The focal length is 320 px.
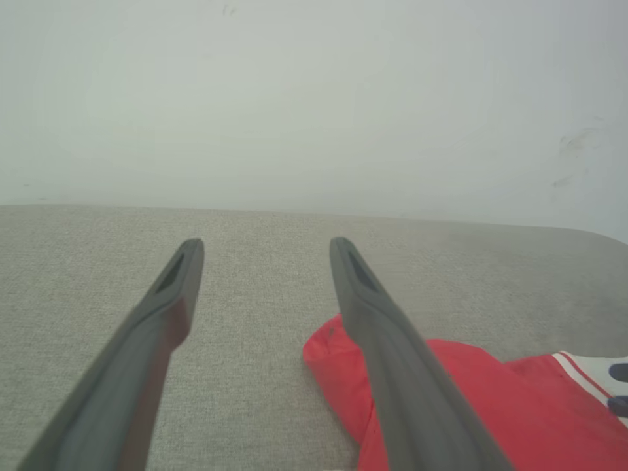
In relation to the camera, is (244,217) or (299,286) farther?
(244,217)

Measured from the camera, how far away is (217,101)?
20.70 inches

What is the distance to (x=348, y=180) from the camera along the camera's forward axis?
2.153 feet

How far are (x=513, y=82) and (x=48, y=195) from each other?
2.971 feet

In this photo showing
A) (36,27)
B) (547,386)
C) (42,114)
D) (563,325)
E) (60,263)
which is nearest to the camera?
(547,386)

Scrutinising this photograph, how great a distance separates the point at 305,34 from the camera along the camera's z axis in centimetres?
50.0

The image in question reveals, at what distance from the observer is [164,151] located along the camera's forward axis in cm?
55.2

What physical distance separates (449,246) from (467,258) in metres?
0.029

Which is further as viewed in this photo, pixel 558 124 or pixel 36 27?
pixel 558 124

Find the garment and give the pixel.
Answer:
(483, 392)

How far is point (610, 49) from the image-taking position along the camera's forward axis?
2.007 ft

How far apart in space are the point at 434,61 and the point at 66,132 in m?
0.654

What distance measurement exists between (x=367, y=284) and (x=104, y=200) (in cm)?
65.5

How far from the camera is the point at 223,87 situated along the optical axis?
516mm

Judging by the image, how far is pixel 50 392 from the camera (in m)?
0.189

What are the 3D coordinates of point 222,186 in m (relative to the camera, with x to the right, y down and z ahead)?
(-0.181, -0.096, 0.610)

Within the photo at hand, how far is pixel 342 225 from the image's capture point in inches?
17.61

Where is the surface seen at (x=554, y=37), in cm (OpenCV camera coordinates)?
(42.7, -35.2, 58.1)
